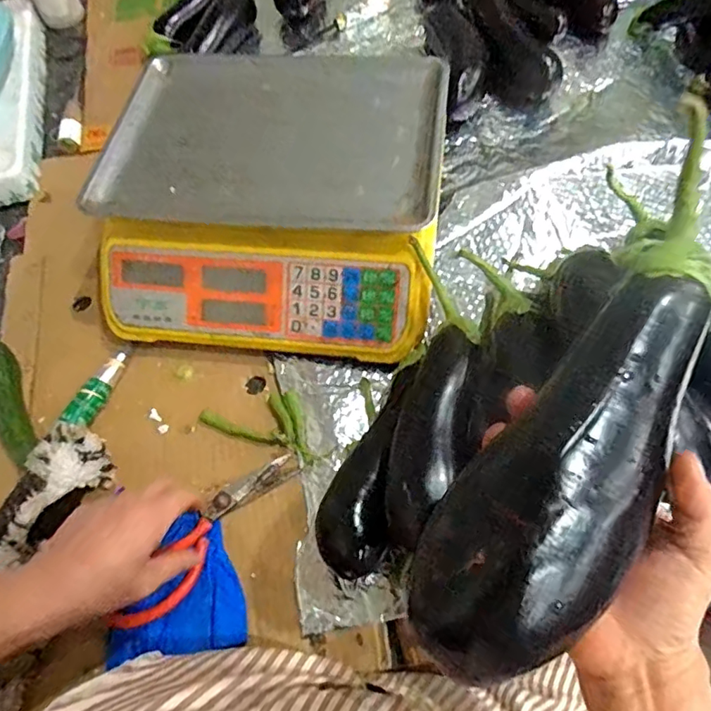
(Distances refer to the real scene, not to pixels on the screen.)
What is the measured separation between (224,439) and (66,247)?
0.343 meters

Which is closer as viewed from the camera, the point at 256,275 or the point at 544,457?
the point at 544,457

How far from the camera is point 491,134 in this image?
2.263 ft

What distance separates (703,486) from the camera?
226 millimetres

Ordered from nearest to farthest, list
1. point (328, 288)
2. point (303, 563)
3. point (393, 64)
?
point (303, 563)
point (328, 288)
point (393, 64)

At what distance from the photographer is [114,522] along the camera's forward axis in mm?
367

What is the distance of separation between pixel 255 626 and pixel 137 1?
1.041 m

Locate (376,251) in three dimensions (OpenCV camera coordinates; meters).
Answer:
(0.019, -0.095, 0.487)

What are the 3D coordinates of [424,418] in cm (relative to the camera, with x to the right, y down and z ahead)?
(5.5, 5.0, 41.8)

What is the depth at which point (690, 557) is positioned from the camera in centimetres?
23.6

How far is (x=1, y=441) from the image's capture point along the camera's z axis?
50.2 cm

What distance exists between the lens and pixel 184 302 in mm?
535

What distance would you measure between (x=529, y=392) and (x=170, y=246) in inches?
15.37

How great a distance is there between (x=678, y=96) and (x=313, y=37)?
0.553 m

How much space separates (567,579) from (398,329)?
1.015 feet

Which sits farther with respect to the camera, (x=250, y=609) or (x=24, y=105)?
(x=24, y=105)

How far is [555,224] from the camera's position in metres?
0.587

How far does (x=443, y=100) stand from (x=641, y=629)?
0.484 m

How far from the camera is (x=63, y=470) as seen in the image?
43.5 centimetres

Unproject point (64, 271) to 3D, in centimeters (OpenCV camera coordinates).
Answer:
(-34.5, -10.0, 63.1)

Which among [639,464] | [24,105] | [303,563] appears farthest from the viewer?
[24,105]

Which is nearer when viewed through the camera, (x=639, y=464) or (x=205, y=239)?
(x=639, y=464)

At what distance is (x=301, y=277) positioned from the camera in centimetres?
50.4
